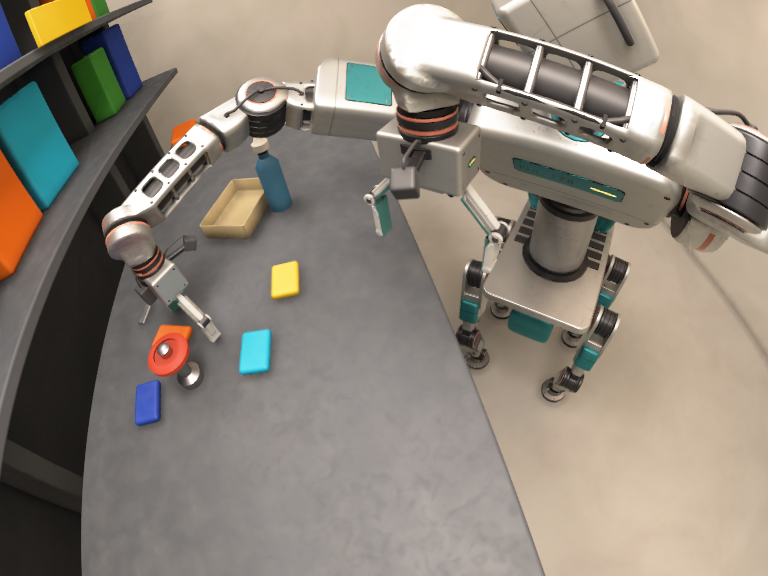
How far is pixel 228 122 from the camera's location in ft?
1.979

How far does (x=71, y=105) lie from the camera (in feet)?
3.147

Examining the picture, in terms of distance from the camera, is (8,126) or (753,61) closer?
(8,126)

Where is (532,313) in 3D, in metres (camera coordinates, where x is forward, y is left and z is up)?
(0.935, -0.375, -0.064)

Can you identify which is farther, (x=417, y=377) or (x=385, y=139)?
(x=417, y=377)

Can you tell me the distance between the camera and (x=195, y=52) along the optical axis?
2.181 metres

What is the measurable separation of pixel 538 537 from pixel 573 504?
0.165m

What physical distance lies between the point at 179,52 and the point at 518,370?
287.9 cm

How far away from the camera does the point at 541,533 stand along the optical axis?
102.1 centimetres

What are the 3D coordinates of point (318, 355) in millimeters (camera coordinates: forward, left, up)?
(679, 116, -120)

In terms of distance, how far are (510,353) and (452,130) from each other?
4.128 ft

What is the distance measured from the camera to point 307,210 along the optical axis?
95.0 cm

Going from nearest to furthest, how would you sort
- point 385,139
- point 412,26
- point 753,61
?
1. point 412,26
2. point 385,139
3. point 753,61

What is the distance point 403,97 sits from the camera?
0.333 metres

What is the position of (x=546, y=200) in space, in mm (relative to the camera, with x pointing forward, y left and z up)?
(859, -387, 209)

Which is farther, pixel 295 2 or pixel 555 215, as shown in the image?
pixel 295 2

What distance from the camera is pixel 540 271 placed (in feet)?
3.249

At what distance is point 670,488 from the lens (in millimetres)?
1004

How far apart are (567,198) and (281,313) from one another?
24.49 inches

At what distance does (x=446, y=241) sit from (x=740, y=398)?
5.278ft

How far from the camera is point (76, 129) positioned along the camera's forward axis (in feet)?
3.377

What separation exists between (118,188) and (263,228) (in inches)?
33.94

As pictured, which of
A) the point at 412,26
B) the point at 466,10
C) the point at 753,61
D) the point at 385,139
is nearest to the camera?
the point at 412,26
